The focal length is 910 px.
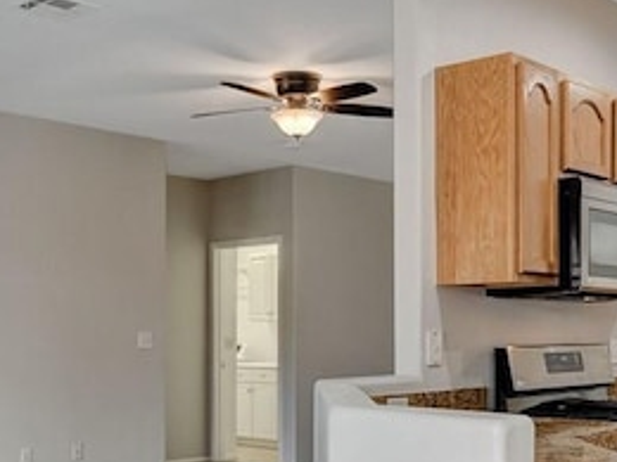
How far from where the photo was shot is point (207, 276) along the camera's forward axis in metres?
8.58

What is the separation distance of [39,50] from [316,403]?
3201mm

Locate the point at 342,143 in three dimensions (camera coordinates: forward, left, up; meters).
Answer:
(7.09, -0.26, 0.65)

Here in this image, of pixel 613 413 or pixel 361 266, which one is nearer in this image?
pixel 613 413

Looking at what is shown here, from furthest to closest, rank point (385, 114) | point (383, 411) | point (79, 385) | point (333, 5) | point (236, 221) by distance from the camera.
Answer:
point (236, 221)
point (79, 385)
point (385, 114)
point (333, 5)
point (383, 411)

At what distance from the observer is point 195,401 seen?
8.31 metres

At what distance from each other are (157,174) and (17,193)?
1.19m

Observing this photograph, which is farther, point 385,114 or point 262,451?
point 262,451

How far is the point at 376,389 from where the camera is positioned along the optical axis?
2.79m

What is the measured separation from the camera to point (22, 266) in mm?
6135

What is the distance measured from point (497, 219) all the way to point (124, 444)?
4.42 metres

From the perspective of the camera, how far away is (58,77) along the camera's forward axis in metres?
5.38

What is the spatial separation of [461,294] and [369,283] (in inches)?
207

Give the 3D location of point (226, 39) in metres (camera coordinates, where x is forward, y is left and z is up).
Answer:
(4.69, 0.41, 0.94)

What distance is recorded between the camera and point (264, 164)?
26.2 ft

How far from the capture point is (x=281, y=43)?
15.6 ft

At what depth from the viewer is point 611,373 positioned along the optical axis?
390 cm

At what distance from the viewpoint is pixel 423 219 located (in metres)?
3.15

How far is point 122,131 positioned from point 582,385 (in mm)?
4162

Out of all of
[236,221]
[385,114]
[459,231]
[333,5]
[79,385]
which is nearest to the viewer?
[459,231]

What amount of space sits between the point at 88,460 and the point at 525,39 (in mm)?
4338

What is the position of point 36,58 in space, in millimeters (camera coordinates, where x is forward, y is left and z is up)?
(5018, 1443, 905)

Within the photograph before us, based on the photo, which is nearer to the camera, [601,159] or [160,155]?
[601,159]
